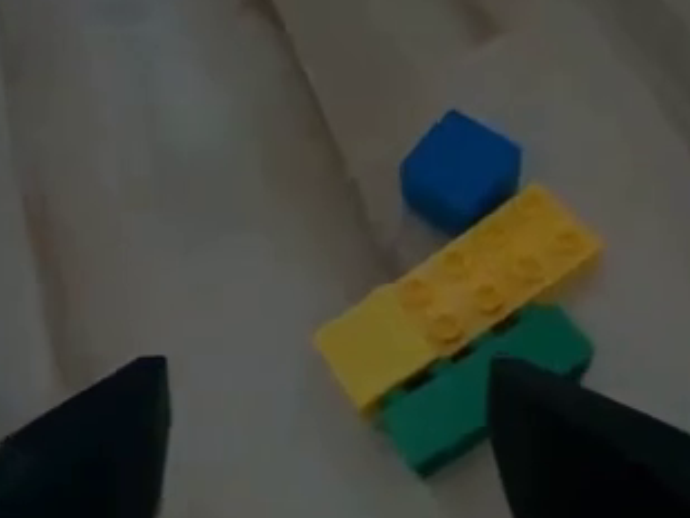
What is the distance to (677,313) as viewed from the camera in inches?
9.82

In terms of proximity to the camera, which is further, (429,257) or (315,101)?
(315,101)

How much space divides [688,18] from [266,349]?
20.5cm

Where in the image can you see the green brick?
[474,391]

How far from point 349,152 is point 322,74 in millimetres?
42

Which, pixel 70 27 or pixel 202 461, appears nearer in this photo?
pixel 202 461

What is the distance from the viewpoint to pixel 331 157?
0.296m

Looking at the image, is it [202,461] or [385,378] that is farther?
[202,461]

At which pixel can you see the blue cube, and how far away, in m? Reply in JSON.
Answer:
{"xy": [458, 166], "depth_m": 0.251}

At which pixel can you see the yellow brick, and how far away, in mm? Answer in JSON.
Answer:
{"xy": [458, 298], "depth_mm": 242}

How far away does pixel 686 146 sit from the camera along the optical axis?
0.272 metres

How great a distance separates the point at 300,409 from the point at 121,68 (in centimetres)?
18.8

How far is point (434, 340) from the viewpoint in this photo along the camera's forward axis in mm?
237

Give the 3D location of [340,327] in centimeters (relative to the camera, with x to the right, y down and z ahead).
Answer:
(-0.2, 2.2, 23.6)

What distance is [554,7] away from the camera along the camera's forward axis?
30.5cm

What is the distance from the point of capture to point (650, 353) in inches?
9.68

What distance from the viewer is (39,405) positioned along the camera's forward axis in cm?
27.5

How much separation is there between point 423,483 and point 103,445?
0.183 m

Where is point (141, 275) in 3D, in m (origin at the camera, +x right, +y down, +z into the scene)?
(-0.084, 0.007, 0.290)

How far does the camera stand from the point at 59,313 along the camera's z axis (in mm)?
290
